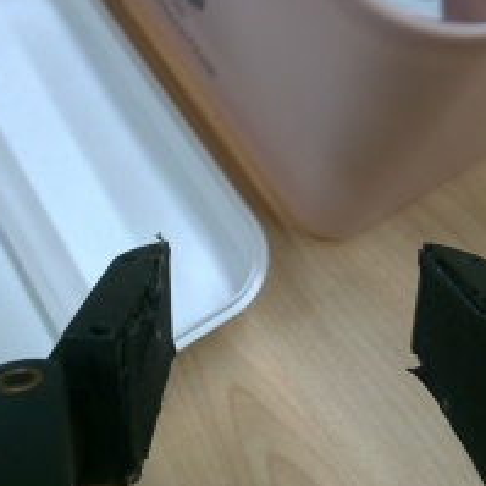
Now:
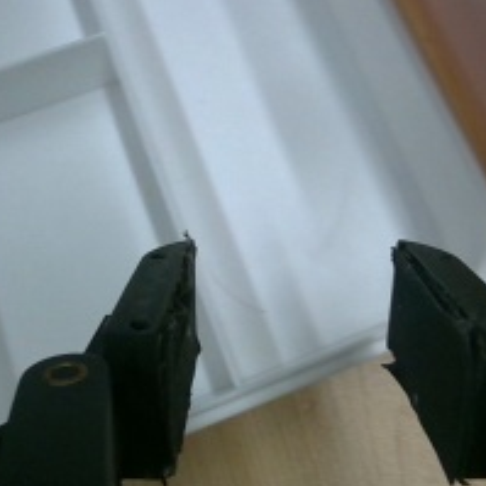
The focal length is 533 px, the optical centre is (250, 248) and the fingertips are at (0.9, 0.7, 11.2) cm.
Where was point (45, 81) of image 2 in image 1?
out of view
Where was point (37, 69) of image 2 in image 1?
out of view
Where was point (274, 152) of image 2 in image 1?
[112, 217]
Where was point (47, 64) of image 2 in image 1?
out of view
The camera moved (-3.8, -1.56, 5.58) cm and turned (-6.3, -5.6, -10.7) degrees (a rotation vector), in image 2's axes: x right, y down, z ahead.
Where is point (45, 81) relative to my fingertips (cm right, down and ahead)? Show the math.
In image 1: out of view, so can't triangulate
Depth by eye ≈ 16.6 cm
Right of the camera = (x - centre x) × depth / focal length = (45 - 250) × 16.6 / 533 = -6.4 cm
Down from the camera = (y - centre y) × depth / focal length = (81 - 248) × 16.6 / 533 = -5.2 cm
From the fingertips = (right, down, depth) - fingertips = (-6.4, -5.2, 16.6) - (0.9, 0.7, 11.2) = (-7.3, -5.9, 5.4) cm
Is that point where the fingertips would close? no
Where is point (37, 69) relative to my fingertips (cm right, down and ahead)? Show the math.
In image 1: out of view, so can't triangulate
Depth by eye ≈ 16.2 cm
Right of the camera = (x - centre x) × depth / focal length = (37 - 250) × 16.2 / 533 = -6.5 cm
Down from the camera = (y - centre y) × depth / focal length = (69 - 248) × 16.2 / 533 = -5.4 cm
From the fingertips = (right, down, depth) - fingertips = (-6.5, -5.4, 16.2) - (0.9, 0.7, 11.2) = (-7.4, -6.1, 5.0) cm
Is that point where the fingertips would close? no
